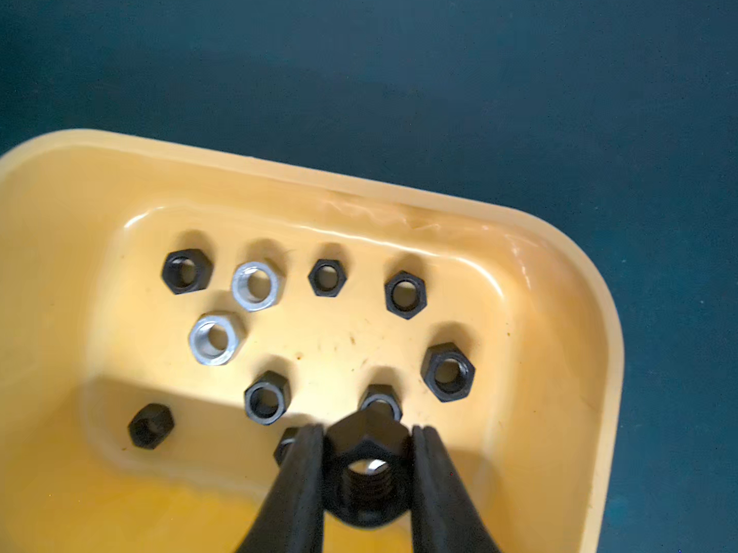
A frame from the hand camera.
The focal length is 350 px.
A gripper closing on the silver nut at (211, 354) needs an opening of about 0.028 m.
